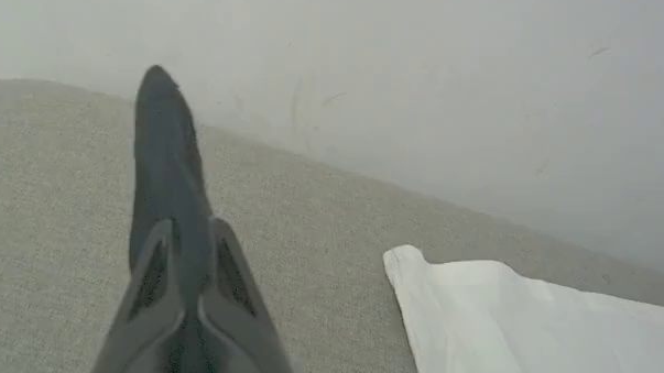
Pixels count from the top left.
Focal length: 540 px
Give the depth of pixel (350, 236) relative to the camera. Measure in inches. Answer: 16.3
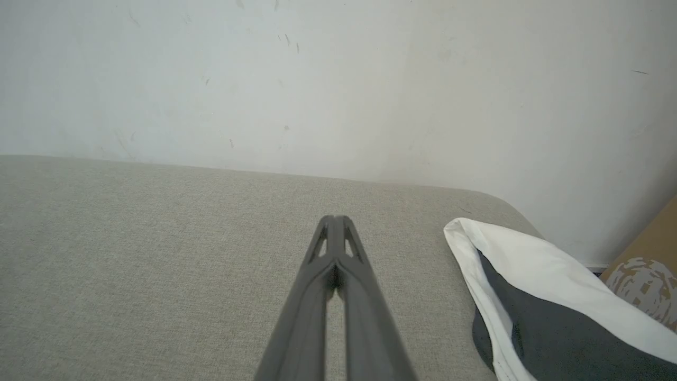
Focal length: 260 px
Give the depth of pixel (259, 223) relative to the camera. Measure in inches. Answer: 12.8
